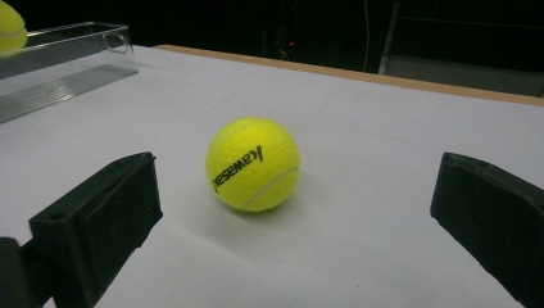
the tennis ball at <252, 159> grasp width ... 6.1 cm
